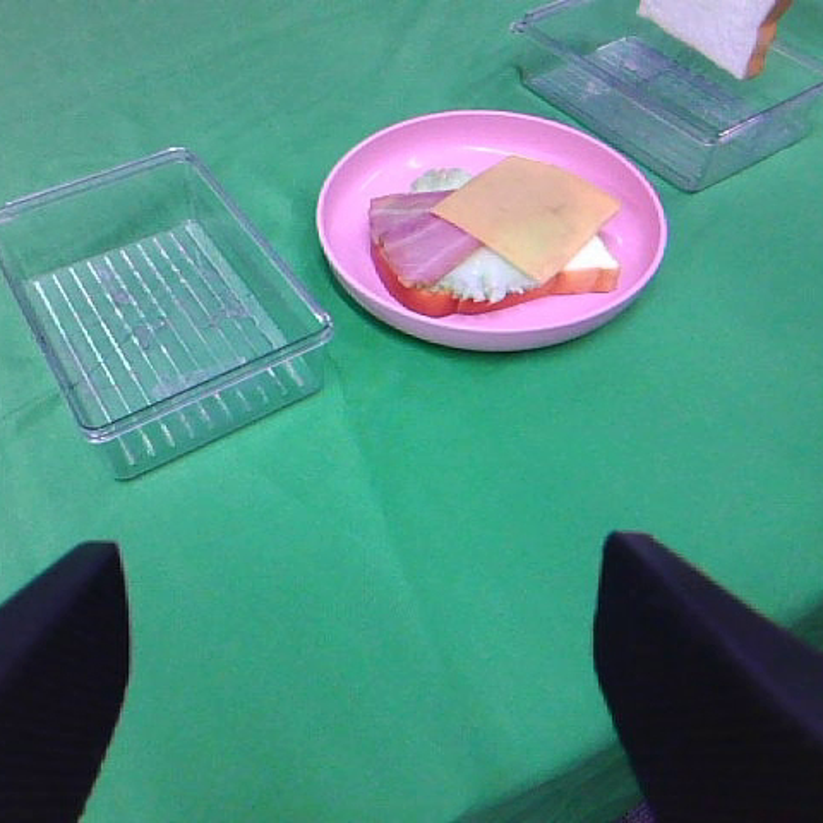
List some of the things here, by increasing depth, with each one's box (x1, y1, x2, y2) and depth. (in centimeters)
tomato slice: [370, 242, 556, 317], 48.5 cm
white lettuce piece: [436, 247, 538, 302], 48.8 cm
bread slice: [550, 235, 621, 295], 49.4 cm
ham slice: [369, 190, 482, 288], 50.0 cm
orange cheese slice: [430, 156, 621, 283], 51.1 cm
white lettuce piece: [412, 168, 472, 192], 54.6 cm
pink plate: [317, 110, 667, 351], 57.3 cm

